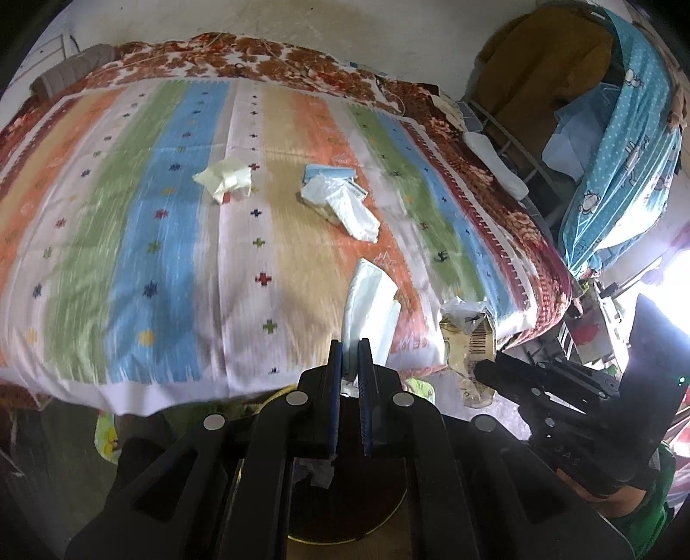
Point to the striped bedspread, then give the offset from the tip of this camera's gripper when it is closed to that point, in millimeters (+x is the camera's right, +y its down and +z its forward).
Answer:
(173, 216), offset (-246, -132, 173)

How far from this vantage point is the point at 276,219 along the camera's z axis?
374 mm

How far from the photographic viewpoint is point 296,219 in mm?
389

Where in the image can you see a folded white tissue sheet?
[371, 304]

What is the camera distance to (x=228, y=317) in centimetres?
27.1

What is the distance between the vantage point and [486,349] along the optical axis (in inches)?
6.67

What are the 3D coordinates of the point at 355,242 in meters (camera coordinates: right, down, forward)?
(0.011, -0.067, 0.416)

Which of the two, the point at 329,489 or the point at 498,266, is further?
the point at 498,266

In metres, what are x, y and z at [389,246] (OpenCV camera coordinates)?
(0.068, -0.066, 0.445)

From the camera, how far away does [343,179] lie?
0.450 metres

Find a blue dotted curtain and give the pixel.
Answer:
[617,142]

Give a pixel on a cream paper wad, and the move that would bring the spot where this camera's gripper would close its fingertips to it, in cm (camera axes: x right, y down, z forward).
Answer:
(227, 181), offset (-16.5, -17.6, 18.3)

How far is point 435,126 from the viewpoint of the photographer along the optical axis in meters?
0.976

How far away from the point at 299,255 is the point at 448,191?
0.524m

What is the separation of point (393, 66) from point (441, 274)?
1140 mm

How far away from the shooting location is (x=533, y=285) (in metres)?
0.590

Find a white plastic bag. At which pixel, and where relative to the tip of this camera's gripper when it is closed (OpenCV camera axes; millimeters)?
[349, 207], offset (2, -159, 279)

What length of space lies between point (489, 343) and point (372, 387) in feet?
0.410

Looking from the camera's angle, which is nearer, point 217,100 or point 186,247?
point 186,247

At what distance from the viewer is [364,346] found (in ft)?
0.381

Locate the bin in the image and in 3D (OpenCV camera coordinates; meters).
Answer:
(352,502), at (0.006, 0.364, 0.332)

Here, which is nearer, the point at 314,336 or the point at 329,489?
the point at 314,336

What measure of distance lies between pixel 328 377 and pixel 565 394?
0.608ft
